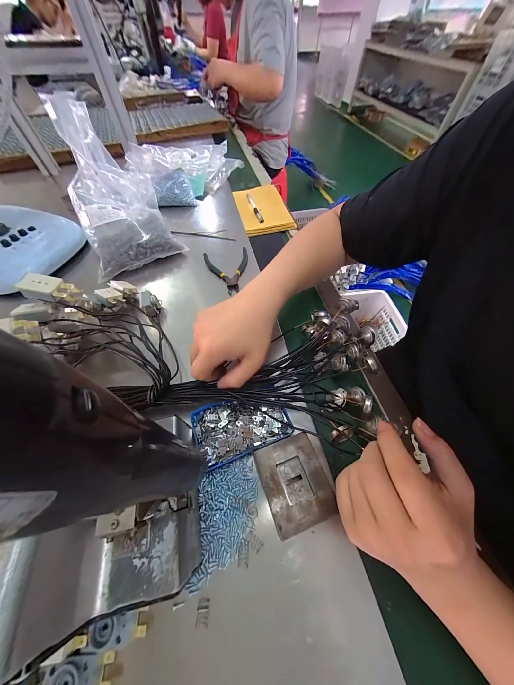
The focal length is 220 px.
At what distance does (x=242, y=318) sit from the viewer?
0.257m

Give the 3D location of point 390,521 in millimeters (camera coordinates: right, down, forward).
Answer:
(93, 125, 154)

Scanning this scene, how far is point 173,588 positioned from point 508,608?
0.241m

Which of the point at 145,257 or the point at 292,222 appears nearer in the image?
the point at 145,257

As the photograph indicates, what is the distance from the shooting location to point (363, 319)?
116.0 centimetres

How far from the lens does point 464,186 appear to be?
210 millimetres

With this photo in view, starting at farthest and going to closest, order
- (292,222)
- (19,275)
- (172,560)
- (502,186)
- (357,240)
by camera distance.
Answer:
(292,222) > (19,275) > (357,240) > (502,186) > (172,560)

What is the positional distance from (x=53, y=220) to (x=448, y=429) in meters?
0.787

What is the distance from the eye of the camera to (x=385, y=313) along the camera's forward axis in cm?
106.6

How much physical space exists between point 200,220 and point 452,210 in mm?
540

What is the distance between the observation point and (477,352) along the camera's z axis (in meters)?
0.262

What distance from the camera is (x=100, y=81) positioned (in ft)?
1.866

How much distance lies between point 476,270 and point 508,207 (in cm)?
6.0

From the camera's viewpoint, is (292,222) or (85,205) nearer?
(85,205)

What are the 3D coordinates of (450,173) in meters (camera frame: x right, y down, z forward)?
(0.189, -0.165, 0.215)

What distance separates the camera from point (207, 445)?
25.9cm

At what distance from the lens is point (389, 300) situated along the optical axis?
1.043 meters

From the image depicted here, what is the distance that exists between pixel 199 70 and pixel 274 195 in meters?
1.786

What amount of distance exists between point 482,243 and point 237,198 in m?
0.591

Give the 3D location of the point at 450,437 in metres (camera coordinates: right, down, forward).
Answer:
(0.226, 0.111, 0.258)

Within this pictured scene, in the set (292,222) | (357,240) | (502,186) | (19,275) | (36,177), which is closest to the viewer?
(502,186)

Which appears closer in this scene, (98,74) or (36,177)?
(98,74)

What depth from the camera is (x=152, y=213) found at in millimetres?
463
